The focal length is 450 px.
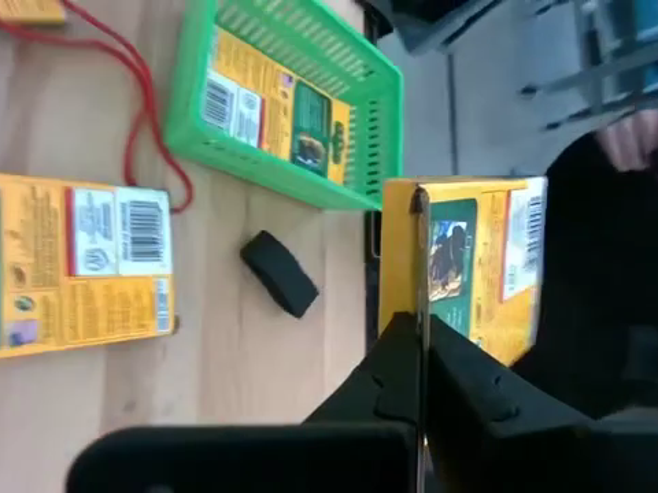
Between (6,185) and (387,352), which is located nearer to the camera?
(387,352)

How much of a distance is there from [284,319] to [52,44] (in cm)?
18.2

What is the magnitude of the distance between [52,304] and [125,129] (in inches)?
3.62

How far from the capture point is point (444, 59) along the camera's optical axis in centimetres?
231.1

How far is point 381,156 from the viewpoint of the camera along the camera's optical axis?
0.307 metres

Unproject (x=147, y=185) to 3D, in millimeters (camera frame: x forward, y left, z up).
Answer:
(234, 90, 31)

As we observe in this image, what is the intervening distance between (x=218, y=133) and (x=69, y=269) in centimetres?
8.5

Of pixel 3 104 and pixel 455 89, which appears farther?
pixel 455 89

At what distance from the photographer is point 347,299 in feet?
1.075

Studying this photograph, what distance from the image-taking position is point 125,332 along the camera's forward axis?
206mm

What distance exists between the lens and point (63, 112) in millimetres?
212

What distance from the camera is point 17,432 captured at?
184mm

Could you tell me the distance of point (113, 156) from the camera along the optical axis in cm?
22.4

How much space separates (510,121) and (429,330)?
3160mm

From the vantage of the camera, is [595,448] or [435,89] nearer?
[595,448]

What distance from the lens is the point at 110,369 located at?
0.210m

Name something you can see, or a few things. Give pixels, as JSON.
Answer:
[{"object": "yellow-orange crayon box", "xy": [474, 267]}]

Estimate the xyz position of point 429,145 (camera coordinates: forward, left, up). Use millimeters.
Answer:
(2079, -483, 479)
